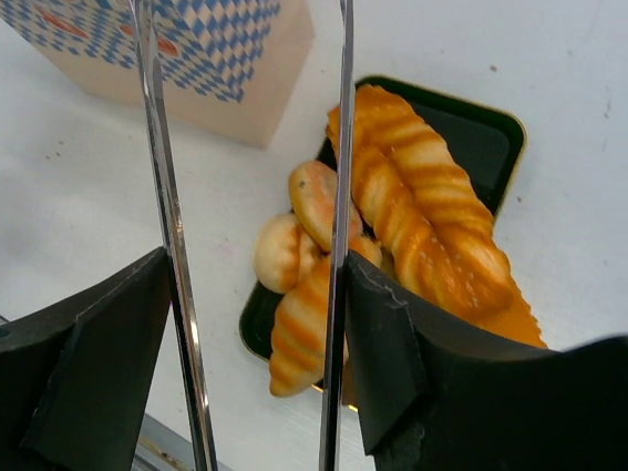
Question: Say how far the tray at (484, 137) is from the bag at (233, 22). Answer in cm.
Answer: It's about 27.2 cm.

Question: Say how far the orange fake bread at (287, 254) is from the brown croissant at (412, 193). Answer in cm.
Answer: It's about 12.0 cm.

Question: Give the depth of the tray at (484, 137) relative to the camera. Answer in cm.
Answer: It's 43.5 cm away.

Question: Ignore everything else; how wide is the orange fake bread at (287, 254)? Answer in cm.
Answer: Maybe 5.9 cm.

